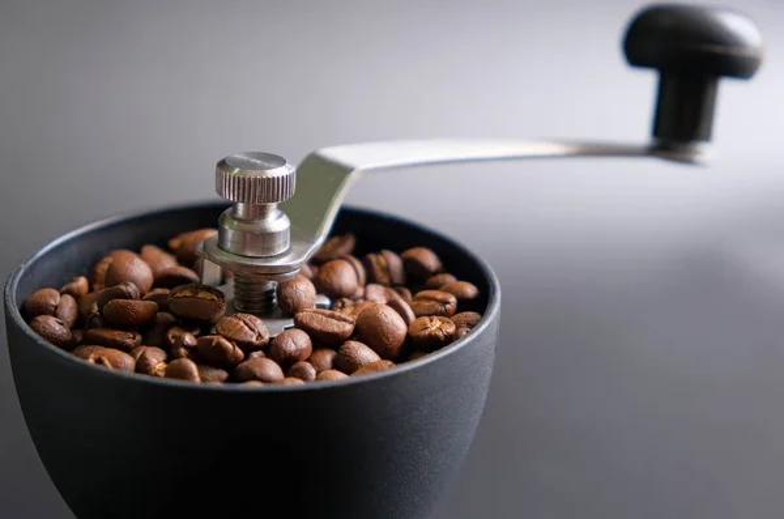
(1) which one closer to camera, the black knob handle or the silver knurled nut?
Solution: The silver knurled nut
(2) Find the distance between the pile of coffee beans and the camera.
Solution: 25.8 centimeters
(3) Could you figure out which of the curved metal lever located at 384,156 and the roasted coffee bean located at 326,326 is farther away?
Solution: The curved metal lever
